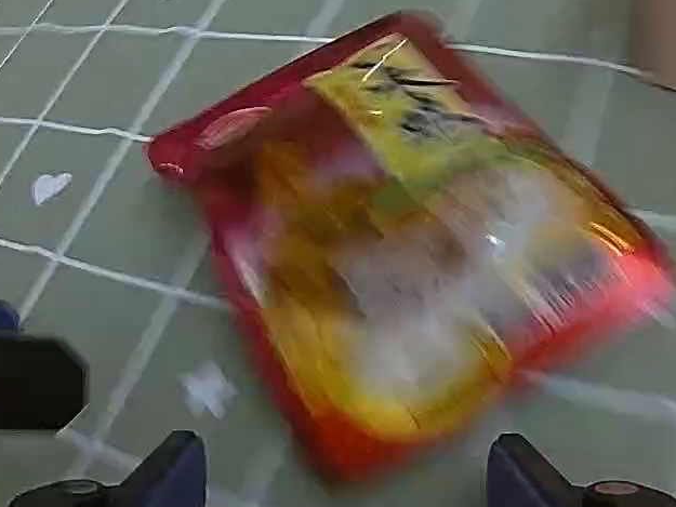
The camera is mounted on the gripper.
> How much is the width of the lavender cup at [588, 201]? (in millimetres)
No lavender cup in view, so I can't say.
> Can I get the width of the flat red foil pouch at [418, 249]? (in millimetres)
87 millimeters
